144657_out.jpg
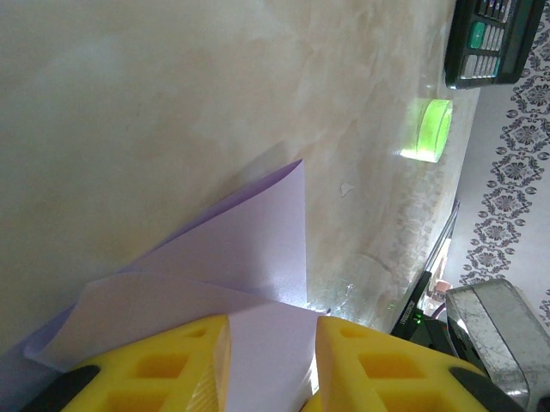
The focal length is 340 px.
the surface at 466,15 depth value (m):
0.233
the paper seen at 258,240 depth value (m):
0.106
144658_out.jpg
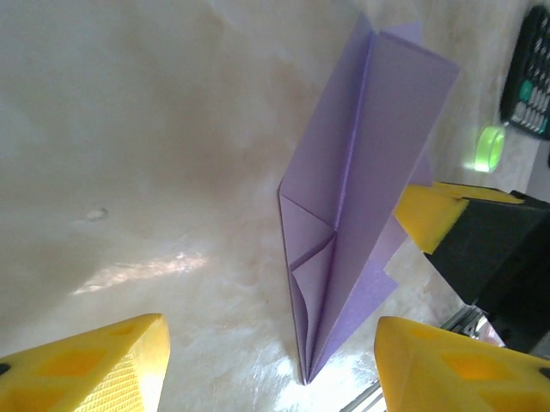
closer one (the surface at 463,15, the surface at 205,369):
surface at 205,369
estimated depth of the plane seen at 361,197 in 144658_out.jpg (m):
0.171
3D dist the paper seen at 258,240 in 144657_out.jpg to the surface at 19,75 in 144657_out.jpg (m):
0.073
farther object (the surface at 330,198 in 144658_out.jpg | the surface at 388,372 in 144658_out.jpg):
surface at 330,198 in 144658_out.jpg
